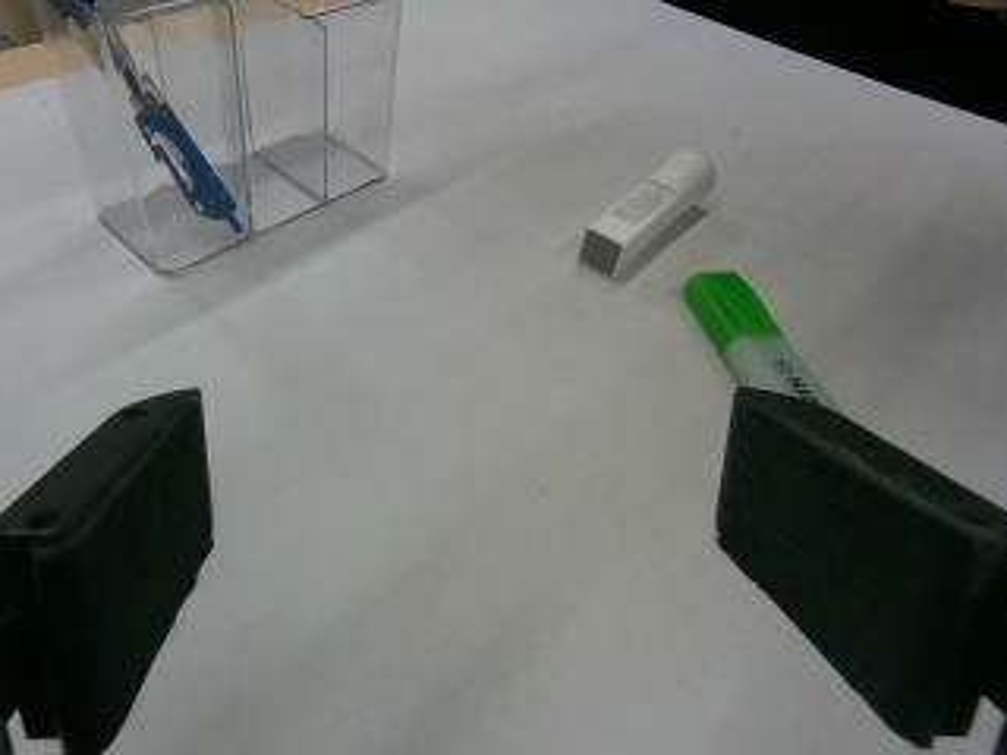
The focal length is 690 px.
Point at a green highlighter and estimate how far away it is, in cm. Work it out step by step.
Position in the image: (766, 366)
Opposite edges: (728, 367), (779, 330)
Size in the image = sqrt((779 - 728)^2 + (367 - 330)^2) = 63 px
True size: about 2.5 cm
Depth = focal length * true size / size in the image = 690 * 2.5 / 63 = 27.4 cm
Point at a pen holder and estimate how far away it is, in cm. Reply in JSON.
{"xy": [228, 92], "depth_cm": 24.3}
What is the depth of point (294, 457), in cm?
22.2
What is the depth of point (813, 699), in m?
0.184
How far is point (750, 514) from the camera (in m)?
0.092
